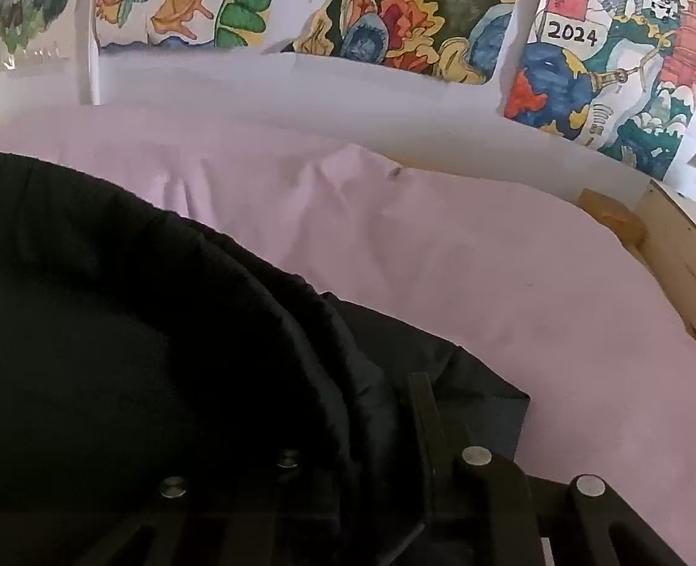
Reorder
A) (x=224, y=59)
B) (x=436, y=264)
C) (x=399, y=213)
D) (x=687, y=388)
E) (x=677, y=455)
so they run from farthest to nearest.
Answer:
(x=224, y=59) > (x=399, y=213) > (x=436, y=264) > (x=687, y=388) > (x=677, y=455)

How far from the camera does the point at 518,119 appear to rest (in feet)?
1.225

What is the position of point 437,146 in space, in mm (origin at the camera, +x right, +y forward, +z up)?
(102, 414, 161)

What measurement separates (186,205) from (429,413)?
26.8cm

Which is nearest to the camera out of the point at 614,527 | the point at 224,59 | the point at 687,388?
the point at 614,527

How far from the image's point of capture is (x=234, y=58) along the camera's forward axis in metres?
0.372

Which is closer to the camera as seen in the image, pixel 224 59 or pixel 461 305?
pixel 461 305

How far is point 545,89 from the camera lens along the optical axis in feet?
1.124

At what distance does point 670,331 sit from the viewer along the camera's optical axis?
0.189 meters

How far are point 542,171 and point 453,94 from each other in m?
0.147

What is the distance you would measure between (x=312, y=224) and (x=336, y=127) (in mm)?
184

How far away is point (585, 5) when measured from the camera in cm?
26.4

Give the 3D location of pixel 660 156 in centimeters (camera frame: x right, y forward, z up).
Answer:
(40.5, 34.9, 17.0)

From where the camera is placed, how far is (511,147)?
0.398 m

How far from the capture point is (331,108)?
1.328 ft

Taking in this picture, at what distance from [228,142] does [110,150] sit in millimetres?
124

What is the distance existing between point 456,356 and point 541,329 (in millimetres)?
70

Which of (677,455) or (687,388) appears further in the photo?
(687,388)

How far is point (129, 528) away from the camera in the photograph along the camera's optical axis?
53 millimetres

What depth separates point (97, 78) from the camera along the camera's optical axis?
391 mm

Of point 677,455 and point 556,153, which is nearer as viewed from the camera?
point 677,455

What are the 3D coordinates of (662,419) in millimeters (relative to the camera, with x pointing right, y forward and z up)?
(172, 145, -77)

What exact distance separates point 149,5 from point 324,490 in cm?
51.4
